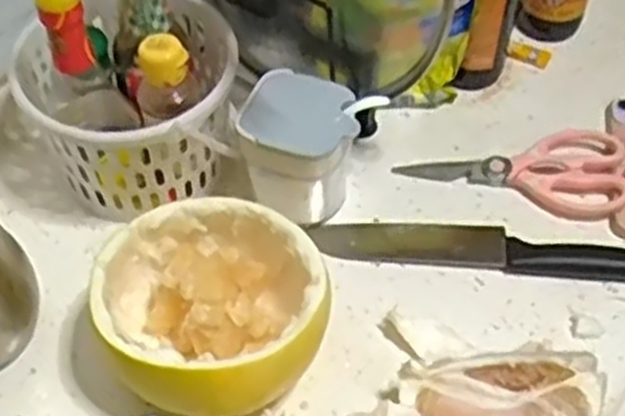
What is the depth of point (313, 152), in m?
0.662
